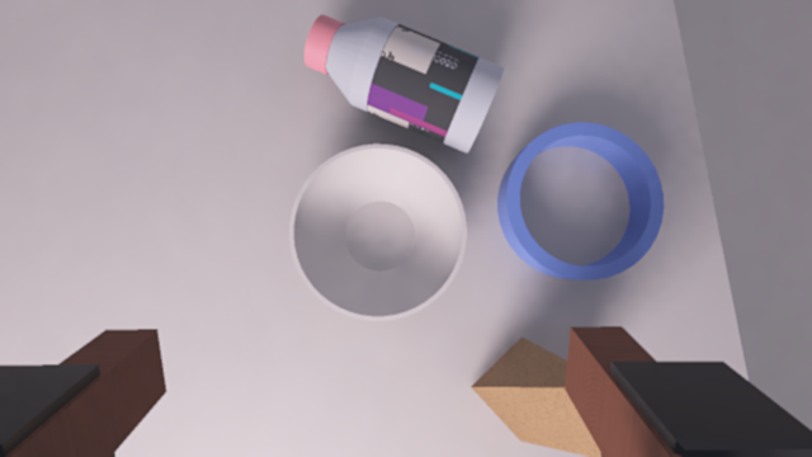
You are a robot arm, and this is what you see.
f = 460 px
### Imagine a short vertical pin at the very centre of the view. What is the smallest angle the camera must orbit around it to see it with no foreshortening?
85°.

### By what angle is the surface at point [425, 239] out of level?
44°.

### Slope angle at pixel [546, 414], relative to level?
71°.

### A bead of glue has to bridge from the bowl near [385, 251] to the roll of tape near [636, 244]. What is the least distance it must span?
1.1 inches.

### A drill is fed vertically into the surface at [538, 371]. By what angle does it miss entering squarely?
90°.

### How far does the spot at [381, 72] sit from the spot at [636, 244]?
6.8 inches.

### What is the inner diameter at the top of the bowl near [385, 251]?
3.6 inches.

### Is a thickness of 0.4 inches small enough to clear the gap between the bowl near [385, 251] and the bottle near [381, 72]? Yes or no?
Yes.

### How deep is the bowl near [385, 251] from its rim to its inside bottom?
1.3 inches.

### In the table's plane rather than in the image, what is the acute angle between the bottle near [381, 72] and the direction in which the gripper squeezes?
23°.

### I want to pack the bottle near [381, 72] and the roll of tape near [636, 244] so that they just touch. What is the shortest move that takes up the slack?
1.1 inches.

